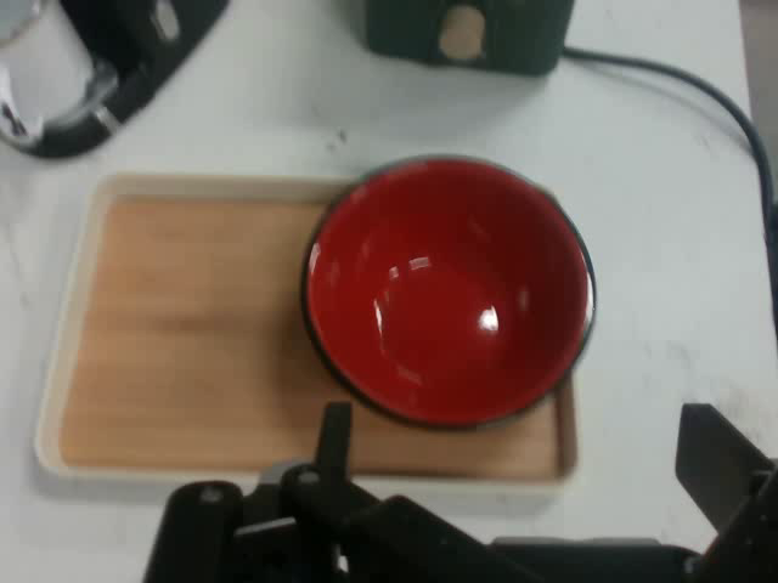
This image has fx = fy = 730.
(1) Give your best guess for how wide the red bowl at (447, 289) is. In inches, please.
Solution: About 6.1 inches, judging by the image.
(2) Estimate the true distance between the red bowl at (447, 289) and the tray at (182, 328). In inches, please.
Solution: Just about 6.3 inches.
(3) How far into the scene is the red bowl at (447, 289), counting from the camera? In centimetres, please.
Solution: The red bowl at (447, 289) sits about 44.2 centimetres away.
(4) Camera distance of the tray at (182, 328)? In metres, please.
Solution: Roughly 0.441 metres.
